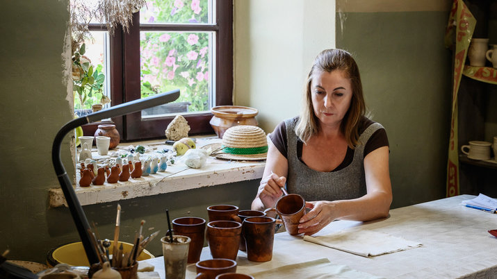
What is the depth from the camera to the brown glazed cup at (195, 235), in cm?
179.2
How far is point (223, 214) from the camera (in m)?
1.887
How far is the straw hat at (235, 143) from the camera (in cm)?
311.5
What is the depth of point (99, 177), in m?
2.592
